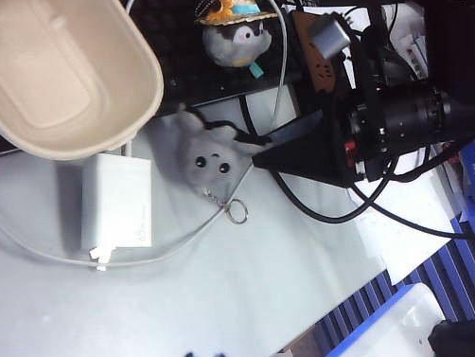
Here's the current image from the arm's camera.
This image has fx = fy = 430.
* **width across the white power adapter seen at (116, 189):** 47 mm
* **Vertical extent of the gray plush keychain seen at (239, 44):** 83 mm
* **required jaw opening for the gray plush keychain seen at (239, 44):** 36 mm
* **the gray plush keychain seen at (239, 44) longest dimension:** 63 mm
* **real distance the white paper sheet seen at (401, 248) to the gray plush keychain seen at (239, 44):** 364 mm
